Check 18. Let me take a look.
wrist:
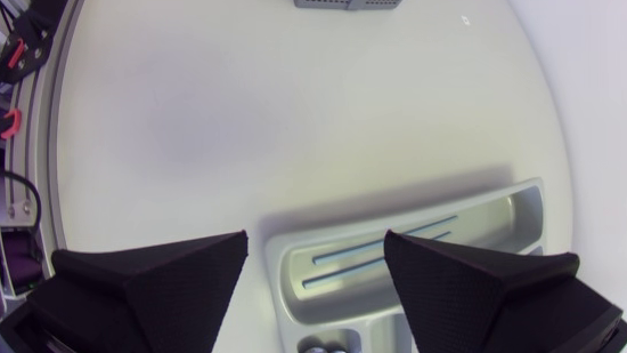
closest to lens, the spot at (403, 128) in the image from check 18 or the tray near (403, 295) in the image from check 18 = the tray near (403, 295) in the image from check 18
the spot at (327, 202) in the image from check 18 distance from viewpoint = 10 in
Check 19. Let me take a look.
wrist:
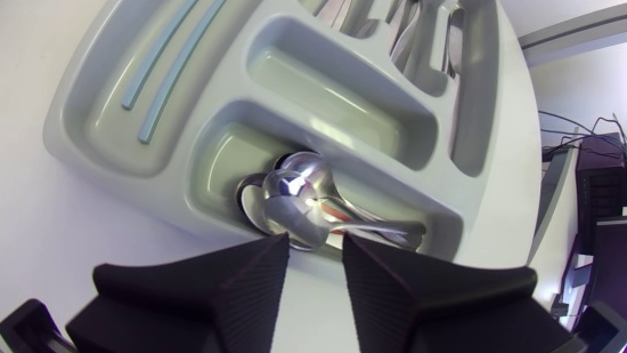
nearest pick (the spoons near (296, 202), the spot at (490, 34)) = the spoons near (296, 202)
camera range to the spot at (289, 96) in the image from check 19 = 6 in
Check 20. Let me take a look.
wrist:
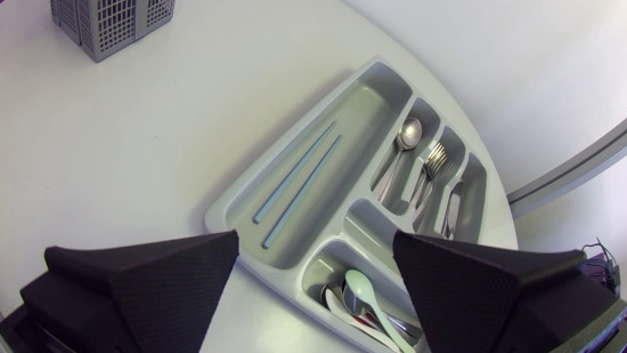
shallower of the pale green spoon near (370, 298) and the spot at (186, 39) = the pale green spoon near (370, 298)
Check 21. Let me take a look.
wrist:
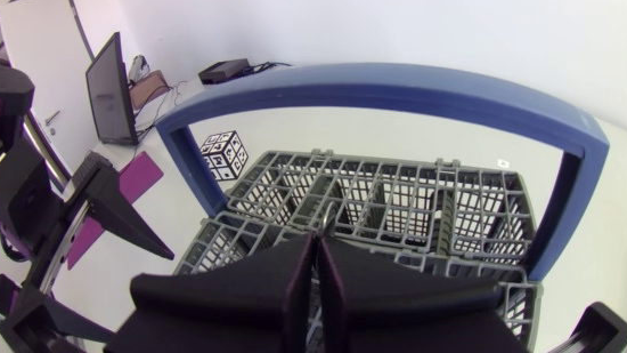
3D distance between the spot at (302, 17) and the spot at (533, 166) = 28 in
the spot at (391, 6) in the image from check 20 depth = 22 in
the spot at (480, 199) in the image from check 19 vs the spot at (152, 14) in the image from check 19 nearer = the spot at (152, 14) in the image from check 19
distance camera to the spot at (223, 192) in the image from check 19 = 6 in
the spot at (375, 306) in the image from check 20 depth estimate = 9 in
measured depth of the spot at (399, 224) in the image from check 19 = 7 in
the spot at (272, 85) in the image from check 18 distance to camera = 10 in
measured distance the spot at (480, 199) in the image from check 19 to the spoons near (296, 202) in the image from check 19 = 6 in
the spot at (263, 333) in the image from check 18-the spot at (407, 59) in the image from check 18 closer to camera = the spot at (263, 333) in the image from check 18
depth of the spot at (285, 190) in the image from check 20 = 10 in
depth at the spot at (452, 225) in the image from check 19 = 7 in
